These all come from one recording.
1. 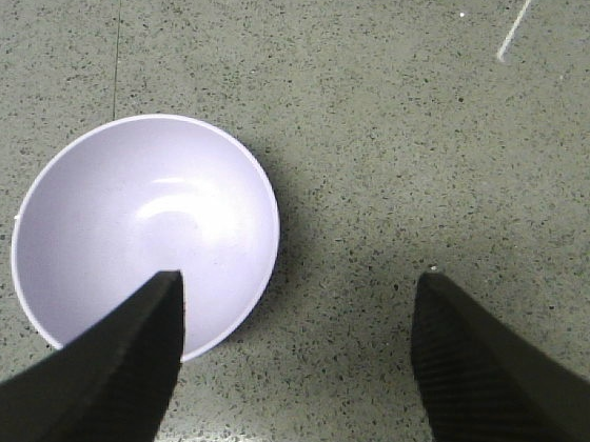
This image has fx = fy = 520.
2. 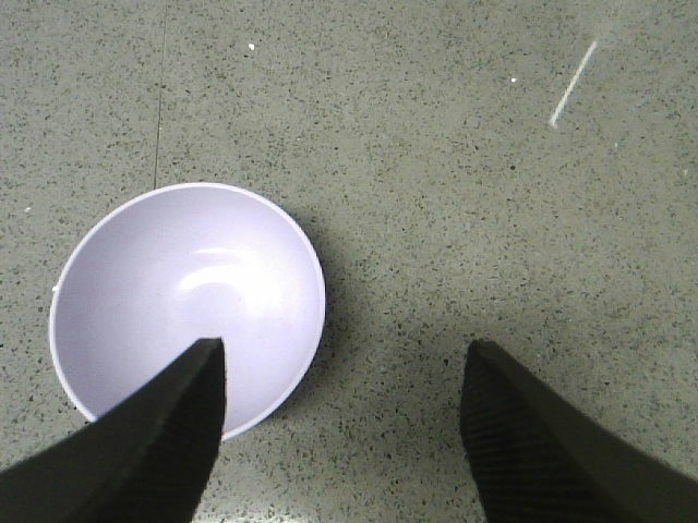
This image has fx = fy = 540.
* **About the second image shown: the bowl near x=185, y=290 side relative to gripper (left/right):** left
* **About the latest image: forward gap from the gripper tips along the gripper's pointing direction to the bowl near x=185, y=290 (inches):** 7
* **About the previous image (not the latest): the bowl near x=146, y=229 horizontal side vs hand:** left
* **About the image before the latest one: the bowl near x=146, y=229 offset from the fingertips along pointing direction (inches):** 7
